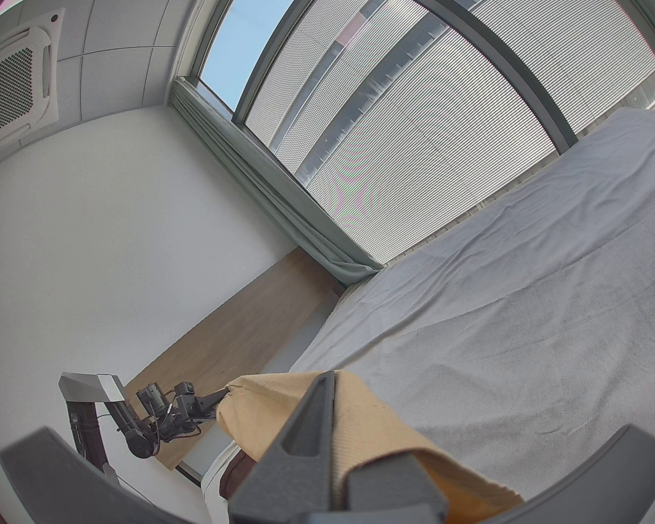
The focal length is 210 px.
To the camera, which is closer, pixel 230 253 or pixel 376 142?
pixel 376 142

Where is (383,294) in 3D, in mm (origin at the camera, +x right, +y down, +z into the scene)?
(259, 150, 961)

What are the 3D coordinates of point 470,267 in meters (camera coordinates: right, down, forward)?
(0.445, 0.016, 0.577)

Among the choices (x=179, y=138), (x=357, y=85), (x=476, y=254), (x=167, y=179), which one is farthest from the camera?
(x=179, y=138)

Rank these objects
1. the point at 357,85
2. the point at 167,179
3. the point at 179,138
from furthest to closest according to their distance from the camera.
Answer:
the point at 179,138, the point at 167,179, the point at 357,85

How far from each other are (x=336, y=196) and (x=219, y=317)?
99.5cm

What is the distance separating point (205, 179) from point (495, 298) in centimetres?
176.5

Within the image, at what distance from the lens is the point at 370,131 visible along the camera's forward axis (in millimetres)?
1057

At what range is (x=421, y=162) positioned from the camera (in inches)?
39.41

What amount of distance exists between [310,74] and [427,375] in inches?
62.71

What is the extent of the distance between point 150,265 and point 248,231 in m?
0.647

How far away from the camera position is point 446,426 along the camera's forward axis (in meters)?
0.246

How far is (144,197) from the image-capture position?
1.053m

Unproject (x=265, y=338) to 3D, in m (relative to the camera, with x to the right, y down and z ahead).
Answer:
(-0.338, 0.410, 1.086)

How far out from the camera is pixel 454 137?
86.6 cm

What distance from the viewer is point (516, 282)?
14.81 inches

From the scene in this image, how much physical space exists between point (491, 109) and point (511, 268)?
0.871 m

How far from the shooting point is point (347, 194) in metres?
1.297

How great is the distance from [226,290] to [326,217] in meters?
0.746

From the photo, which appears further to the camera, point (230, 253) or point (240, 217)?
point (240, 217)

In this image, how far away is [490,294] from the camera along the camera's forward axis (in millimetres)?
421

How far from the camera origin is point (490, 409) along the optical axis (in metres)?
0.213

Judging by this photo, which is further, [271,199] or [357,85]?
[271,199]
